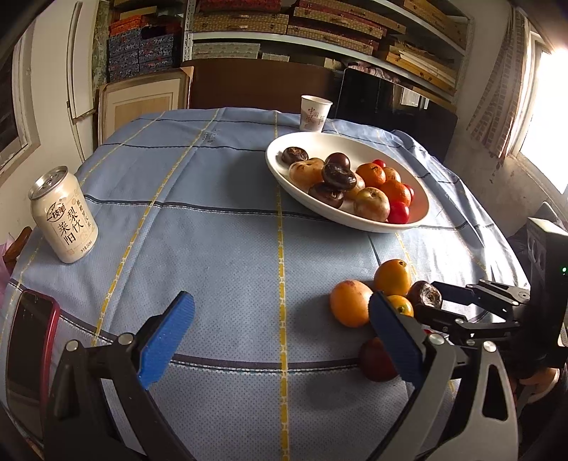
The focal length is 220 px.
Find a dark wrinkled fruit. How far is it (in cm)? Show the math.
Position in the image: (320, 191)
Opposite edges: (312, 186), (342, 202)
Size in pixels = sqrt((342 - 312)**2 + (202 - 186)**2) = 34 px
True size ~ 4.0 cm
Depth = focal length * true size / size in pixels = 220 * 4.0 / 34 = 25.9 cm
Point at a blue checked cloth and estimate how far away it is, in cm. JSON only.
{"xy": [180, 189], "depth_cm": 26.0}
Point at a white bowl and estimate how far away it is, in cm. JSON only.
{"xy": [318, 144], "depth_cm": 37.7}
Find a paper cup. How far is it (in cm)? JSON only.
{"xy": [314, 109], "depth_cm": 42.4}
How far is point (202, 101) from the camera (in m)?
1.045
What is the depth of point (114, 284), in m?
0.157
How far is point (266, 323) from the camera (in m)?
0.162
